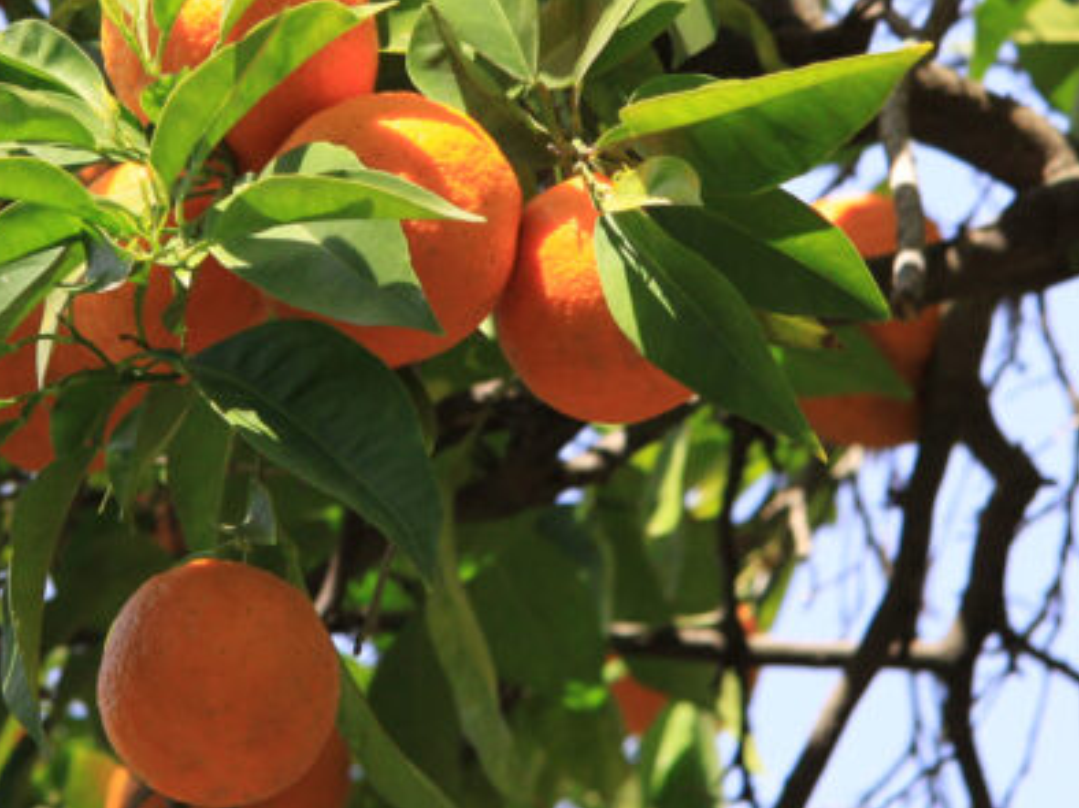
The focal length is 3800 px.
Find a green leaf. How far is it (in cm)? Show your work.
Pixel: (762, 121)
Endpoints: (601, 149), (929, 53)
Size in the image = √((929 - 601)² + (149 - 53)²) = 342 px
Physical size ≈ 9.1 cm
Distance = focal length × physical size / size in the image = 3800 × 9.1 / 342 = 101.1 cm
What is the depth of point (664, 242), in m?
1.006
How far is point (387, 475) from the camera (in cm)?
98.0
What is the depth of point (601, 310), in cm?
101.7
